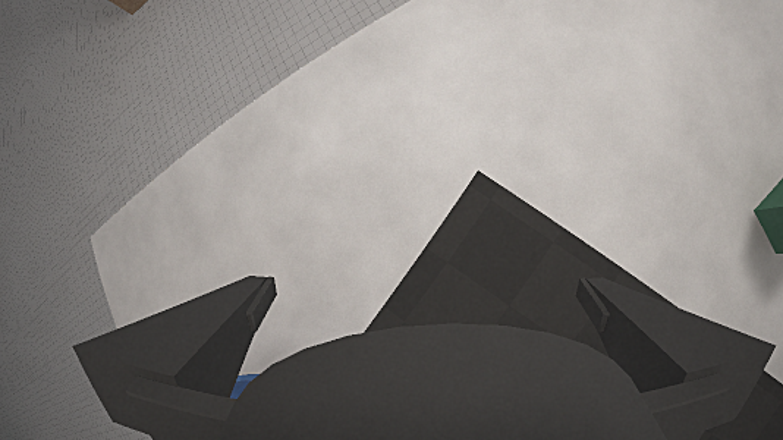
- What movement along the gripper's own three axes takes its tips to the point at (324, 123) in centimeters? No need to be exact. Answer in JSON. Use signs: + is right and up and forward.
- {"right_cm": -6, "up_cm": 3, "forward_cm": 12}
